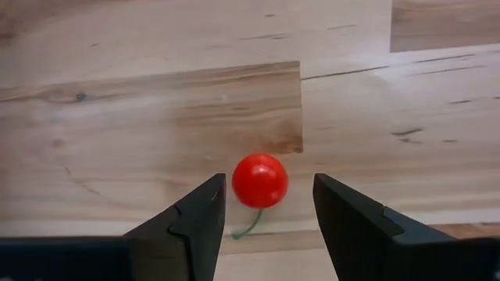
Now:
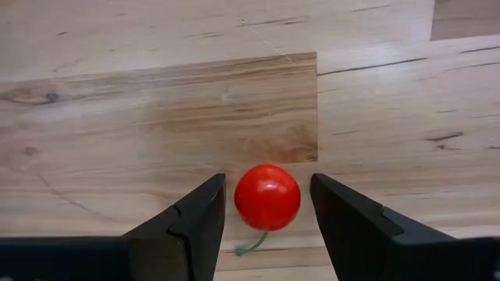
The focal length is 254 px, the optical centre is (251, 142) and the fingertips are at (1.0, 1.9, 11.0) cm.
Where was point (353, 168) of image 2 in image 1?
[333, 159]
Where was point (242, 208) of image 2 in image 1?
[238, 190]
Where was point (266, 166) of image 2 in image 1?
[258, 155]
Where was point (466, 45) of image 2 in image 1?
[418, 56]
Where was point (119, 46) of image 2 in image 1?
[138, 55]
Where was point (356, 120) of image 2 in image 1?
[334, 117]
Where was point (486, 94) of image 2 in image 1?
[437, 96]
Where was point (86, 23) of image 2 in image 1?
[113, 36]
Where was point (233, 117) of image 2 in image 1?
[231, 114]
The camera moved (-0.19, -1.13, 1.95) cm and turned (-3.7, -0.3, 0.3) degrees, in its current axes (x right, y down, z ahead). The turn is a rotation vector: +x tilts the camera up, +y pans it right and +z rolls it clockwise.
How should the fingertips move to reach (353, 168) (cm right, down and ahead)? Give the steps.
Same point in image 1: (333, 159)
Lens distortion: small
Without the rotation = (333, 159) rotated by (3.7, 0.3, -0.3) degrees = (334, 142)
Shift in y = 142 - 168 = -26 px
Pixels from centre = 142 - 142 = 0 px
Depth = (focal length * move down - pixels from centre * move ahead) / shift = (254 * (-1.13) - 0 * 1.95) / (-26) = (-287.02 - 0) / (-26) = -287.02 / (-26) = 11.0 cm
Right of the camera = (x - centre x) * depth / focal length = (353 - 251) * 11.0 / 254 = 4.4 cm
Down from the camera = (y - centre y) * depth / focal length = (168 - 142) * 11.0 / 254 = 1.1 cm
Offset = (right, down, depth) - fingertips = (4.4, 1.1, 11.0) - (1.0, 1.9, 11.0) = (3.4, -0.8, 0.0) cm
Is that point where the fingertips would close? maybe
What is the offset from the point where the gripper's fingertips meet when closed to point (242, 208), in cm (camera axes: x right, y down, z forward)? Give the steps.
Same point in image 1: (238, 190)
Lens distortion: small
Without the rotation = (238, 190) rotated by (3.7, 0.3, -0.3) degrees = (240, 173)
Shift in y = 173 - 208 = -35 px
Pixels from centre = 173 - 142 = 31 px
Depth = (focal length * move down - pixels from centre * move ahead) / shift = (254 * (-1.13) - 31 * 1.95) / (-35) = (-287.02 - 60.45) / (-35) = -347.47 / (-35) = 9.9 cm
Right of the camera = (x - centre x) * depth / focal length = (242 - 251) * 9.9 / 254 = -0.4 cm
Down from the camera = (y - centre y) * depth / focal length = (208 - 142) * 9.9 / 254 = 2.6 cm
Offset = (right, down, depth) - fingertips = (-0.4, 2.6, 9.9) - (1.0, 1.9, 11.0) = (-1.4, 0.7, -1.1) cm
Is that point where the fingertips would close? yes
